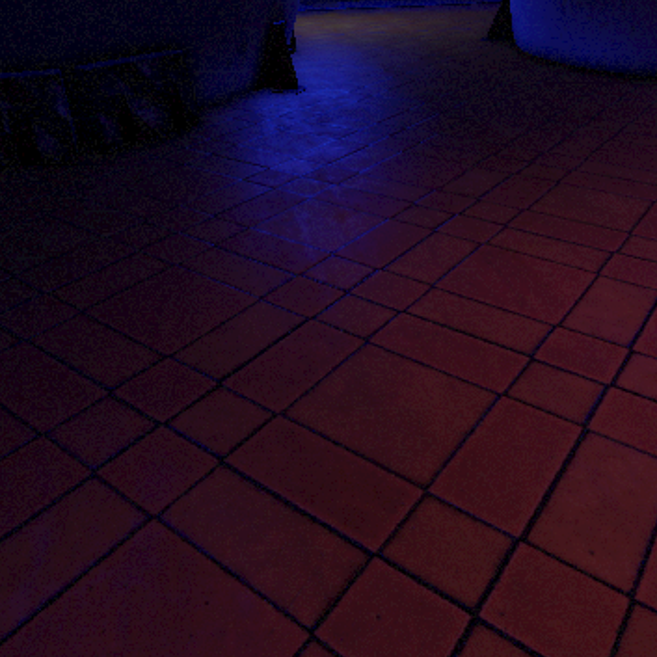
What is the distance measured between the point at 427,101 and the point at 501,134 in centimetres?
188

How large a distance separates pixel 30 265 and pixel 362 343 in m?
2.78

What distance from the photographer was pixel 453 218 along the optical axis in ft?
17.9

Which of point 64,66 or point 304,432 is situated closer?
point 304,432

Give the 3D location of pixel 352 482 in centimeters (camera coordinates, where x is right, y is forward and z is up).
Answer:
(10, 280, -74)

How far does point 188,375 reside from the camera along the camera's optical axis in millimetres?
3462

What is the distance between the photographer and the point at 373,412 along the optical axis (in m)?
3.23

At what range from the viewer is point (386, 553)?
248 cm

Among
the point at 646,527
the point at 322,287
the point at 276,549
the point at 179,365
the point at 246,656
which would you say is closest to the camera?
the point at 246,656

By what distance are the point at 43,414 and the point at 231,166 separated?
4.20m

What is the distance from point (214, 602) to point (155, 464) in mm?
831

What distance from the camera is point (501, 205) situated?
5736 mm

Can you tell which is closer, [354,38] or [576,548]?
[576,548]

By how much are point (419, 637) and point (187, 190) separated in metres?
4.93

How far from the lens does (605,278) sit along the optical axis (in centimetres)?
457

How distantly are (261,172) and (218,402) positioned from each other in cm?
385

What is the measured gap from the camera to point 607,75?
10607mm

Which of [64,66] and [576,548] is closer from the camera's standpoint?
[576,548]

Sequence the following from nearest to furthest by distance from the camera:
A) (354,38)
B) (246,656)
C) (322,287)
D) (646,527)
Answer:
(246,656) < (646,527) < (322,287) < (354,38)

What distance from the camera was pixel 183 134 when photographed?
7693mm

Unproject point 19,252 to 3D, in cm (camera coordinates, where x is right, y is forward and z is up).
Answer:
(-259, 480, 62)

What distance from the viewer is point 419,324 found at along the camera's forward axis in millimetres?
3982

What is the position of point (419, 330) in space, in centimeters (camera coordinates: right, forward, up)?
(57, 393, -3)
